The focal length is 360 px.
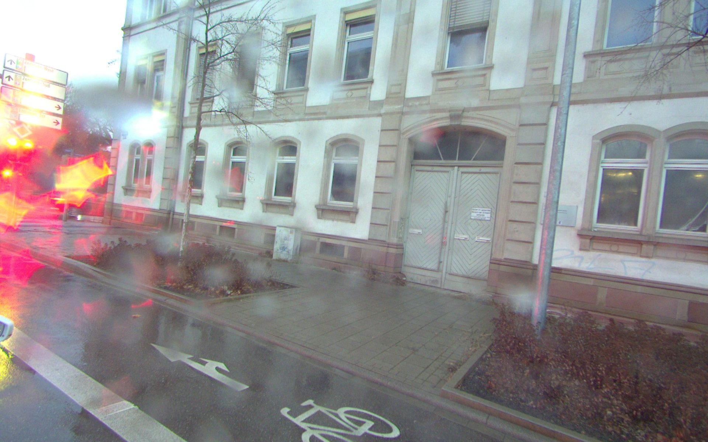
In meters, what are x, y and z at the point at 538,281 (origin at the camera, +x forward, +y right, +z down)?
(7.98, 4.01, 1.08)

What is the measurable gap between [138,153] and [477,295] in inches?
583

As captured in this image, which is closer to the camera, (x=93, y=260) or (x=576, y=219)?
(x=576, y=219)

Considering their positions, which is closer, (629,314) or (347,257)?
(629,314)

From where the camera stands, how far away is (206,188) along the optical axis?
14267mm

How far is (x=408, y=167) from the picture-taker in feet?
33.0

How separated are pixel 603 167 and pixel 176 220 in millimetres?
14743

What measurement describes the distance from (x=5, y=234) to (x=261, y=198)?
300 inches

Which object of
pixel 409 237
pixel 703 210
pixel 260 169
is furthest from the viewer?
pixel 260 169

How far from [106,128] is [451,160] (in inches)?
553

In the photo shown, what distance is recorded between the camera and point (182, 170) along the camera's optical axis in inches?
598

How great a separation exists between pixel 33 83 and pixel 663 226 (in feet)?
64.3

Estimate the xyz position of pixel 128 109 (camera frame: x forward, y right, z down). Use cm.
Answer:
(1709, -1064, -551)

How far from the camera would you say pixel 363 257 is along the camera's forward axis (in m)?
10.3

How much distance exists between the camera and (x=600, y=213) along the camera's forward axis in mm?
7684

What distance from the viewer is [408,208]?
1024 cm

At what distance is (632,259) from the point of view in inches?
283

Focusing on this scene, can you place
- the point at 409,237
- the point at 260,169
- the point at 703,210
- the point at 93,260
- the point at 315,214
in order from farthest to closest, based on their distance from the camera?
1. the point at 260,169
2. the point at 315,214
3. the point at 409,237
4. the point at 93,260
5. the point at 703,210

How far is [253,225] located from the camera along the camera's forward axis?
1273 centimetres

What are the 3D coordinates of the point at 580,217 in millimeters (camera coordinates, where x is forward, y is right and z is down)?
(7727, 4767, -283)

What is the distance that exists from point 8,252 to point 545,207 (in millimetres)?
12395

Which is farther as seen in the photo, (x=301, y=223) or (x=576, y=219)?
(x=301, y=223)

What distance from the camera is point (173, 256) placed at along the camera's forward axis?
7189 millimetres
